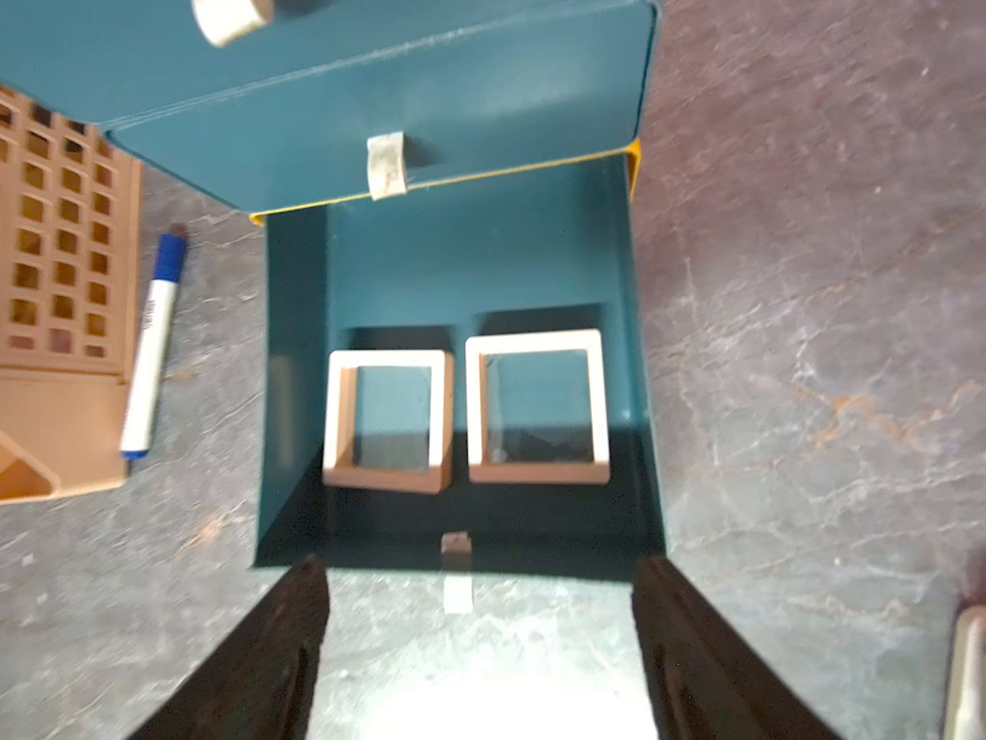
Aligning with the yellow strip. Lateral correction? Vertical correction? Use millimeters.
65 mm to the right, then 64 mm up.
I'd like the distance from the camera to the yellow strip. Use millimeters.
Approx. 189 mm.
Check: the blue cap at x=172, y=249 lies to the left of the end effector? Reply YES or NO.
YES.
